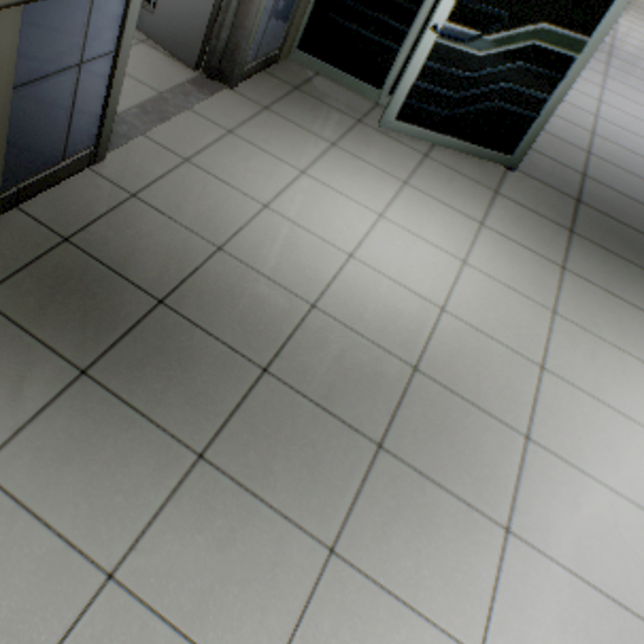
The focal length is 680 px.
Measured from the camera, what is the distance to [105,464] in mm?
2129

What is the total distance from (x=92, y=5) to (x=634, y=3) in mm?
11738

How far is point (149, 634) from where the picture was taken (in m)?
1.87

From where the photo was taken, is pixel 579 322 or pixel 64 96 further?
pixel 579 322

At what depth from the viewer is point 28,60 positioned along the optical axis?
89.6 inches

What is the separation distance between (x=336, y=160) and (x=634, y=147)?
3318 millimetres

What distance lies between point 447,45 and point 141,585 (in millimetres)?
3654

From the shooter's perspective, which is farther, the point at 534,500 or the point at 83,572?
the point at 534,500

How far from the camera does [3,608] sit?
1.74 metres

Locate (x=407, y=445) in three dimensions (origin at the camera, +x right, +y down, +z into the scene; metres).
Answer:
(0.29, 0.44, 2.73)

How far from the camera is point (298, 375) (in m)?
2.75

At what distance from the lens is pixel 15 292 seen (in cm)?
243

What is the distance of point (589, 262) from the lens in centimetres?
437

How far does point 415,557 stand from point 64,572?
1.12 meters

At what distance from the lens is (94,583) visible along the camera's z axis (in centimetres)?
188

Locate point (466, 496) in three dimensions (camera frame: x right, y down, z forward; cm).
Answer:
(48, 60, 268)

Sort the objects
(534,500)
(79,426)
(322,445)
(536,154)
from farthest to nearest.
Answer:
1. (536,154)
2. (534,500)
3. (322,445)
4. (79,426)

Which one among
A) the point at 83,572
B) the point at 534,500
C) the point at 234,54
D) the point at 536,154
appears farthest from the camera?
the point at 536,154

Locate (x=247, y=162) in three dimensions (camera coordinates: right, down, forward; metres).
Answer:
(-0.43, -0.90, 3.72)

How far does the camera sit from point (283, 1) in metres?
4.33

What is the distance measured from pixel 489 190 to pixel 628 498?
2.19 m

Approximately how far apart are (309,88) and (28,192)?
2.56m

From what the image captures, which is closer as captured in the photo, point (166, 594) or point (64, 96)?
point (166, 594)
